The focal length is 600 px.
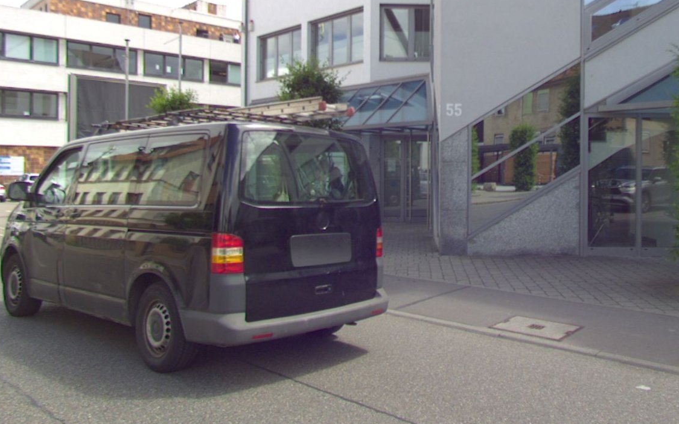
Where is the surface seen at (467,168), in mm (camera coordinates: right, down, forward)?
(2177, -715, 10004)

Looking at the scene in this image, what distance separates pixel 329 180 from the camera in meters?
5.67

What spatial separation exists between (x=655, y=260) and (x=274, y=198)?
784cm

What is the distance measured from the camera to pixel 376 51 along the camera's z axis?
16.5 metres

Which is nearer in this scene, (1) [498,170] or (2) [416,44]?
(1) [498,170]

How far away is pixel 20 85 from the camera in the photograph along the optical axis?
40.9m

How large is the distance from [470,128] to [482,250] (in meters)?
2.02

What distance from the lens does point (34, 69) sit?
41393 mm

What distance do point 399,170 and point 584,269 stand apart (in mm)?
5167

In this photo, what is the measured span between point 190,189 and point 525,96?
685 cm

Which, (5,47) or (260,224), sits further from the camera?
(5,47)

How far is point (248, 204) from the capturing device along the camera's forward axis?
407 cm

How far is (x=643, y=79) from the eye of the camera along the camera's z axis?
955 cm

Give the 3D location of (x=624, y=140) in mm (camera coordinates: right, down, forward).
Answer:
(4994, -1200, 10036)

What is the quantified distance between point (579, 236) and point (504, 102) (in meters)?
2.55

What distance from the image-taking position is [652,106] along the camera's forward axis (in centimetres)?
898

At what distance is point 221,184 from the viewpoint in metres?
4.43

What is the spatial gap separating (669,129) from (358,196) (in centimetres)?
738

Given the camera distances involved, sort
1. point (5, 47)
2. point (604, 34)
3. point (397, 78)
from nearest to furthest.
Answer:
point (604, 34) → point (397, 78) → point (5, 47)

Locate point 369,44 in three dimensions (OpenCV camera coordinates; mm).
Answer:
(836, -4544, 16521)

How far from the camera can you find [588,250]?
32.5 ft

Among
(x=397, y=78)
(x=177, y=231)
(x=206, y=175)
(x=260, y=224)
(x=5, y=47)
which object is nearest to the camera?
(x=260, y=224)
